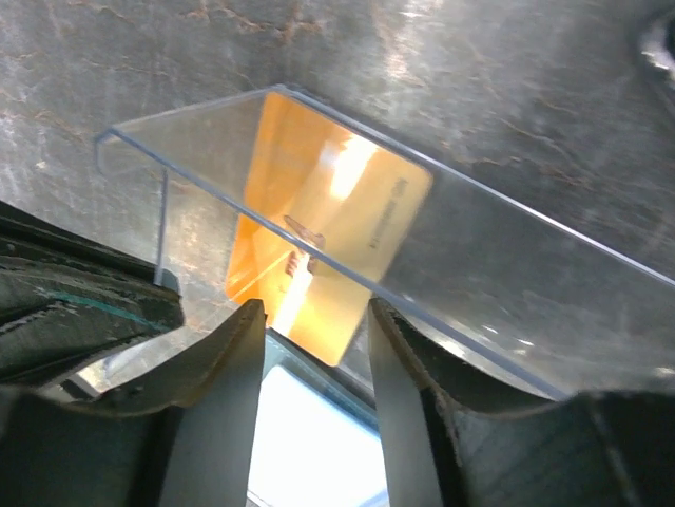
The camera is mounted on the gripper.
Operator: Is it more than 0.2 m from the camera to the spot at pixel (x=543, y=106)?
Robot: No.
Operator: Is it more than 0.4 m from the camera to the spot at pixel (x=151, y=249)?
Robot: No.
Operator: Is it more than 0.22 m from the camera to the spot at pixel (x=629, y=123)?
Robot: No.
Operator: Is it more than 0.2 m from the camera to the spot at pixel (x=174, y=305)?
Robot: No.
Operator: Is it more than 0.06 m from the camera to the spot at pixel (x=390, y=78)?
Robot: Yes.
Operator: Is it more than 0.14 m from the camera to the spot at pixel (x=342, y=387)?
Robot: Yes.
